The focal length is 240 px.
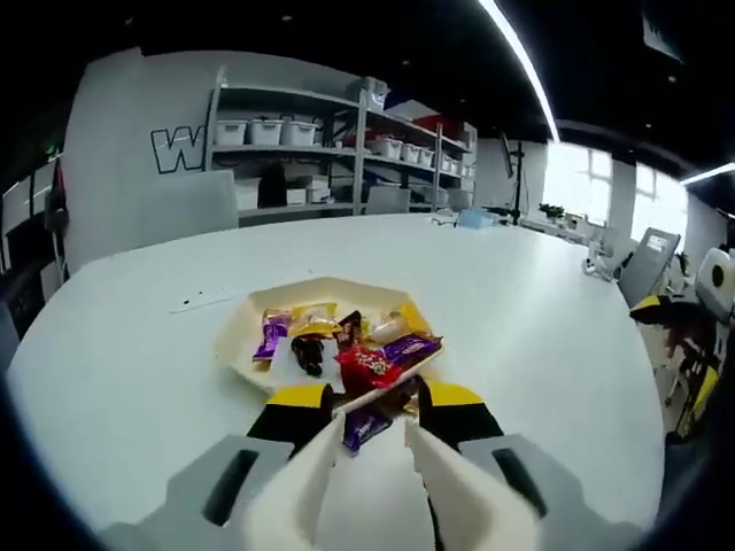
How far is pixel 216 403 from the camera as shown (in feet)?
0.475

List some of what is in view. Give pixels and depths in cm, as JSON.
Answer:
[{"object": "candy tray", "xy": [244, 335], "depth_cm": 21.3}]

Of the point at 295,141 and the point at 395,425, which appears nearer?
the point at 395,425

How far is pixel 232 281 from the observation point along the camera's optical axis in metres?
0.364

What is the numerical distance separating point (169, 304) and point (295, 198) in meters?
2.187

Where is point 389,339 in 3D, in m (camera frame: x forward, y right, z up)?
(0.224, 0.016, -0.059)

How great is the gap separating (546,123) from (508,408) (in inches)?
222.53

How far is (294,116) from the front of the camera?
215.6 centimetres

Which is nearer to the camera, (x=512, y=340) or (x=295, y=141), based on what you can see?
(x=512, y=340)

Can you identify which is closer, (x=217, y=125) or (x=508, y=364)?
(x=508, y=364)

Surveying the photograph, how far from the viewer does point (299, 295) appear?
0.954ft

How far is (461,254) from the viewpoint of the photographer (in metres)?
0.616

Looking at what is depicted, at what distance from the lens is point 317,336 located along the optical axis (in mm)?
208

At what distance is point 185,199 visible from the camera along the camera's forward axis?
2.363ft

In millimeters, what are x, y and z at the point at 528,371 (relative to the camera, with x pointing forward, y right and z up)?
(199, 161, -97)

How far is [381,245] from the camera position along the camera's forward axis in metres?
0.649

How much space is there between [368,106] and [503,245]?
2.226 meters

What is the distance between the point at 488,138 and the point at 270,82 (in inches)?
192.76
